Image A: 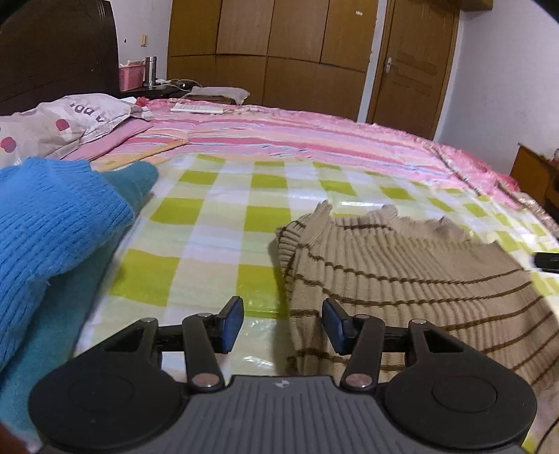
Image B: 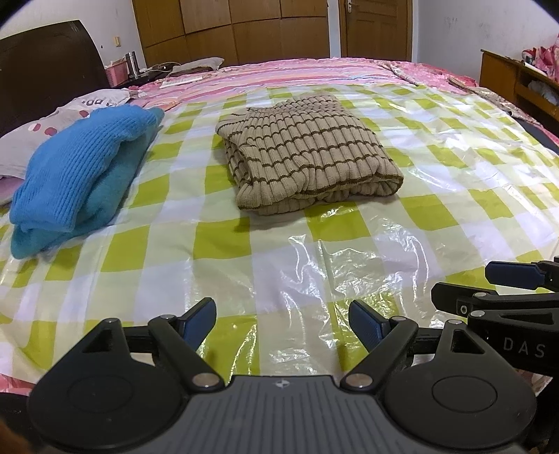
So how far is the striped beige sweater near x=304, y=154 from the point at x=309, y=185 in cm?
3.9 centimeters
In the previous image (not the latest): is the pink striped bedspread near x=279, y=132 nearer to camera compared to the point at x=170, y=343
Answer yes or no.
no
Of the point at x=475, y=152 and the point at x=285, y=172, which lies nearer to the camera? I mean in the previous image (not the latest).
the point at x=285, y=172
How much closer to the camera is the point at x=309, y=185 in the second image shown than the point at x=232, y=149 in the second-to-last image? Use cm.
30.1 centimeters
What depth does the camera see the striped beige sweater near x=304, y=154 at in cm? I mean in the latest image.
26.2 centimeters
